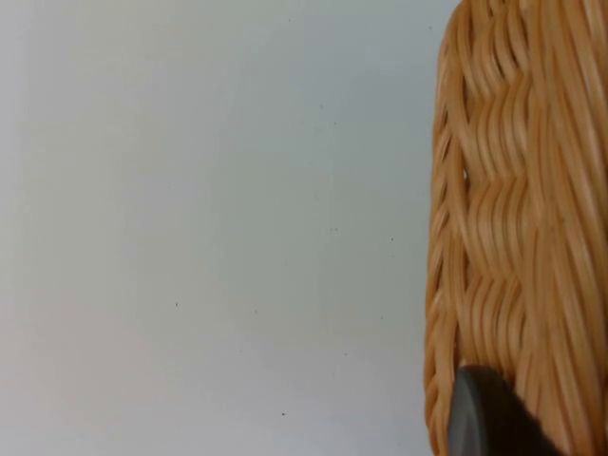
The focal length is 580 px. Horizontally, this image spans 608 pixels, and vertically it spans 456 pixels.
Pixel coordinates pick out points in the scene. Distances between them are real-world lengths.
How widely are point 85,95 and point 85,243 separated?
0.212 ft

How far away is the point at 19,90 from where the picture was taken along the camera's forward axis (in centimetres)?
24.4

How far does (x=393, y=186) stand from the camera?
303 millimetres

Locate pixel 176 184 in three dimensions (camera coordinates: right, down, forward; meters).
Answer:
(-0.059, -0.024, 0.263)

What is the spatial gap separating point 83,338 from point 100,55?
123 mm

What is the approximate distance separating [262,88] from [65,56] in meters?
0.089

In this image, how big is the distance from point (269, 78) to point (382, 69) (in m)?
0.065

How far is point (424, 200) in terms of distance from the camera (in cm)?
30.9

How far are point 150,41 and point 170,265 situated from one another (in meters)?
0.103

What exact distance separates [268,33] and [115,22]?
72 mm

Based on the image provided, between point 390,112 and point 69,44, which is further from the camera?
point 390,112

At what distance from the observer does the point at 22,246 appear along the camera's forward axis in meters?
0.236

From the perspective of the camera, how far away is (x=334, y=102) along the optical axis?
299 millimetres

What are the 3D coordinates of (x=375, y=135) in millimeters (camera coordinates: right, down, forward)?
(35, -54, 304)

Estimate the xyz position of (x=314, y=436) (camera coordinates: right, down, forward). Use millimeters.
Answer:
(3, 91, 270)

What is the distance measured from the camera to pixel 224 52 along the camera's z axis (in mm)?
281

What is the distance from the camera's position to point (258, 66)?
0.286 meters

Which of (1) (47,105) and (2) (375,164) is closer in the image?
(1) (47,105)

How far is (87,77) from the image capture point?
0.256 meters

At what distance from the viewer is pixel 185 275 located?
0.847 feet
